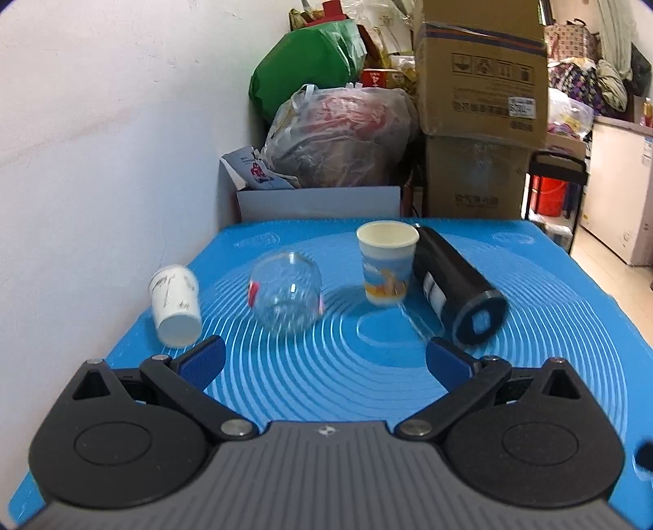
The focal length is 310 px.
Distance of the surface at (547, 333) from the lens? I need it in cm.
27.8
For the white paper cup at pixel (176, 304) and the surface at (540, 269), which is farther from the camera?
surface at (540, 269)
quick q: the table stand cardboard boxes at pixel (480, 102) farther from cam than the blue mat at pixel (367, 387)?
Yep
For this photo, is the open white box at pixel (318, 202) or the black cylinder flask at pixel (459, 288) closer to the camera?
black cylinder flask
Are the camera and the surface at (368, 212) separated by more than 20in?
Yep
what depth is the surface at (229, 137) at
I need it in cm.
65.0
